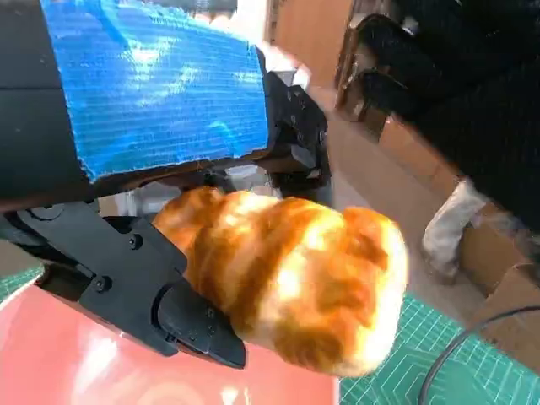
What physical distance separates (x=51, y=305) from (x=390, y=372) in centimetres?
27.3

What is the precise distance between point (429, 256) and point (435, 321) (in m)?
1.367

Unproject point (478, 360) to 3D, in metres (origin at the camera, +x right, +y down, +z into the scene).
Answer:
(0.198, 0.147, 0.308)

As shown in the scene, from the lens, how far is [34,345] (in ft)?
0.673

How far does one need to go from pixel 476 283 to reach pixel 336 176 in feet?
3.447

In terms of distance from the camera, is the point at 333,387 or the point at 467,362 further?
the point at 467,362

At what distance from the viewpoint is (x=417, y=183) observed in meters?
2.272

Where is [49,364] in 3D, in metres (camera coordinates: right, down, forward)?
(-0.144, 0.105, 0.215)

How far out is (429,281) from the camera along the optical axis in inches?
59.36

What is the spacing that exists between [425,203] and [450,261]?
600 mm

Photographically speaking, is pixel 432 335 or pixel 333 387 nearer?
pixel 333 387

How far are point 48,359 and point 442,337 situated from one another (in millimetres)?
339

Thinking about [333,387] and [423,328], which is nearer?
[333,387]

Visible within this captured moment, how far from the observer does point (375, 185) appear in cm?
219.8

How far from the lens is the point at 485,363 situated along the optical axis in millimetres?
306

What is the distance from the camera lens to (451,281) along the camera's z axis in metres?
1.491

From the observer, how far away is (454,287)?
4.891ft

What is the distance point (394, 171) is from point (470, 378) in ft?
7.414

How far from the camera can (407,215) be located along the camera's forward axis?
6.341 feet

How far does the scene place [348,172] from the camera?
231.4 centimetres

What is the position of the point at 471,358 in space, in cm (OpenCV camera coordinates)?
(19.1, 14.5, 31.0)
